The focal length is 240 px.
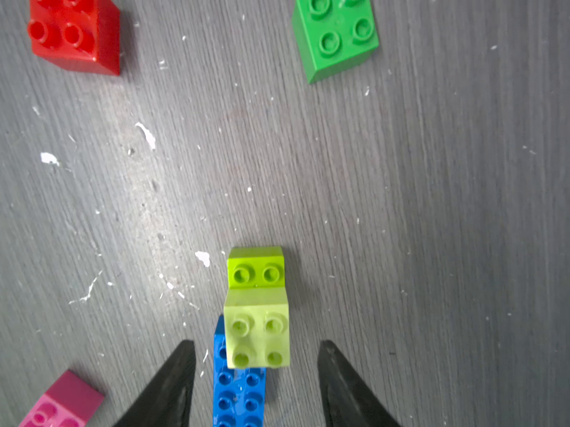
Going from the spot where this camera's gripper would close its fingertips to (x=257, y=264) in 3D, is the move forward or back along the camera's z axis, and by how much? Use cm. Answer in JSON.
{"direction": "forward", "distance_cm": 3.4}

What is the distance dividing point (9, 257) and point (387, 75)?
0.250 m

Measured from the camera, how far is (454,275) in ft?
0.525

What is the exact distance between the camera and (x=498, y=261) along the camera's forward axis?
16.1 centimetres

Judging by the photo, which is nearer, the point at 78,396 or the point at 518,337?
the point at 78,396

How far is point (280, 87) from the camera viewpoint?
5.29 inches

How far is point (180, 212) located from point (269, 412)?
14.4 centimetres

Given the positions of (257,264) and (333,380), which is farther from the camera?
(257,264)

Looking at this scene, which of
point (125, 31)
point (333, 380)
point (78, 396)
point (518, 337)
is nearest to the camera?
point (333, 380)

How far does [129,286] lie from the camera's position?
14.6 cm

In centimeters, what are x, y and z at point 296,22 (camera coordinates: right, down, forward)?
(0.5, -9.1, 12.3)

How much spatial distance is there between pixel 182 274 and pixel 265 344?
0.069 metres

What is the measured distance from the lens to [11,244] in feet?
0.446

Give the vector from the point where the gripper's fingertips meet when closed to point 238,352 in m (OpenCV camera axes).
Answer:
(-0.015, 0.009, 0.016)

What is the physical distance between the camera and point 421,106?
142 millimetres

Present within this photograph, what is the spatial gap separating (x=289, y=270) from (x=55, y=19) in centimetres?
17.0

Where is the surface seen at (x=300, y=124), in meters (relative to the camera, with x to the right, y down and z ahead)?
(0.008, -0.048, 0.138)

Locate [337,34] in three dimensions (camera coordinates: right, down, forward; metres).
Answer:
(0.024, -0.077, 0.113)

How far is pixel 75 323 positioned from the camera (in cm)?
14.7

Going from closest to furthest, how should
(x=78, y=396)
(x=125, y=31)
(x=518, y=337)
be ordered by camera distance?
(x=125, y=31) < (x=78, y=396) < (x=518, y=337)

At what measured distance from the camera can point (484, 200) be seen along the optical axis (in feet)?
0.504

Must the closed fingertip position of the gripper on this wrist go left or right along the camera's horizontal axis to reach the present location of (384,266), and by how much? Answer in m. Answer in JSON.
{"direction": "right", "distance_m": 0.069}

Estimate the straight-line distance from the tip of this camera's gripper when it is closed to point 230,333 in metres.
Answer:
0.025

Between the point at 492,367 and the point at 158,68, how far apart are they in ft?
0.901

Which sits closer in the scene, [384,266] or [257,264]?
[257,264]

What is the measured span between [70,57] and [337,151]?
0.468 ft

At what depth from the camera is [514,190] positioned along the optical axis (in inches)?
6.07
